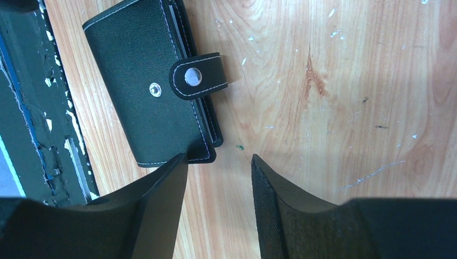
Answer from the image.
<question>gripper has to go right for the card holder at (162, 79)?</question>
<answer>no</answer>
